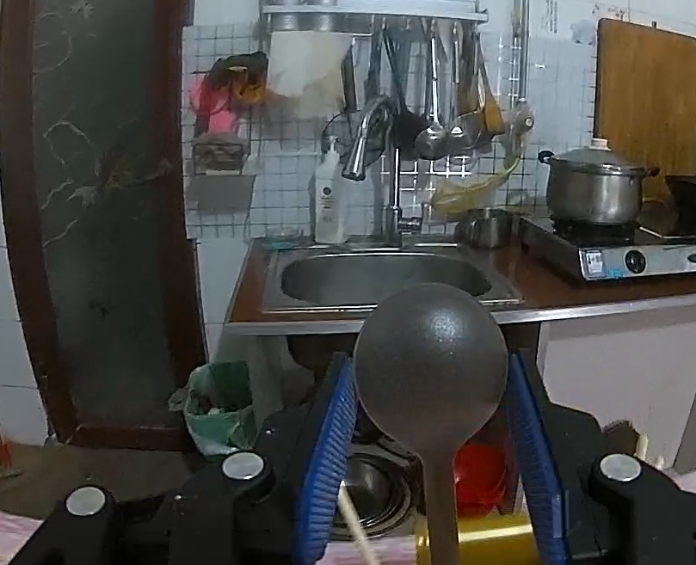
**Locate a dark spoon with one point.**
x=433, y=356

**Pixel x=549, y=360 is how far from the camera?**
1.06 m.

**So how far away from us is pixel x=148, y=351 in this picture?**
1.61 m.

